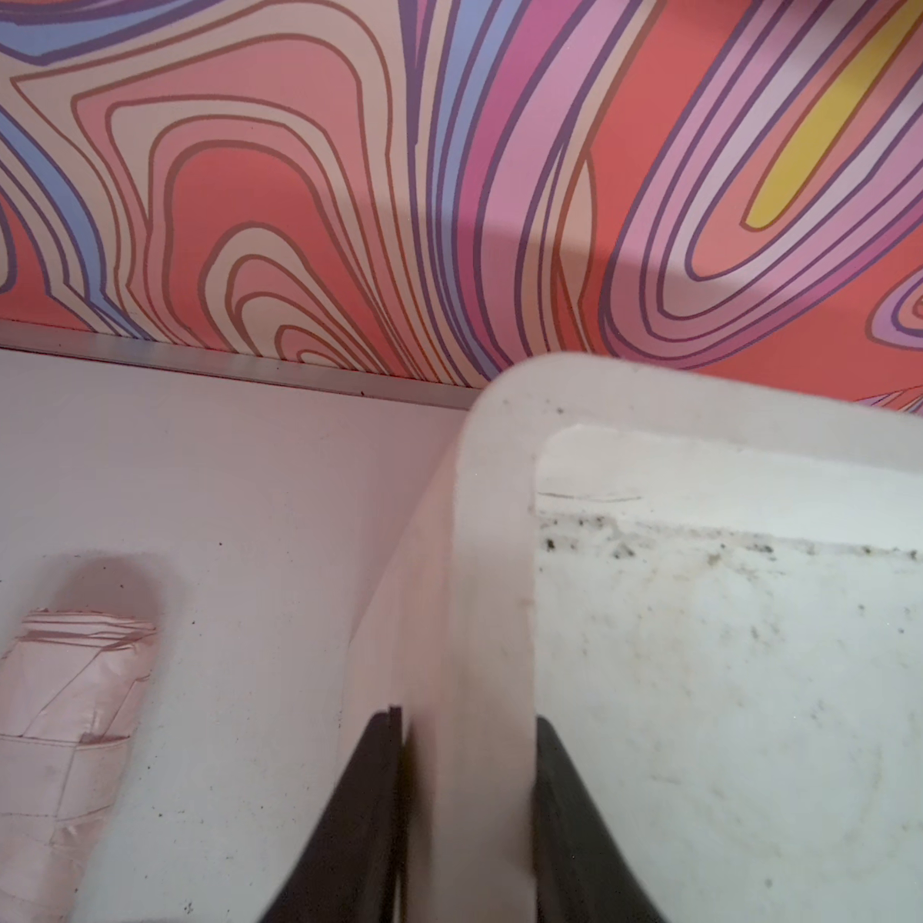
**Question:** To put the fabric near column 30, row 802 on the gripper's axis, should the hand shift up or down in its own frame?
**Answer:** down

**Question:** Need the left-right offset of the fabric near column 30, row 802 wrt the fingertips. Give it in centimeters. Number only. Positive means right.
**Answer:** -19.1

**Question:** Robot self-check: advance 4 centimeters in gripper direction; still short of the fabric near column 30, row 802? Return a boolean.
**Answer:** True

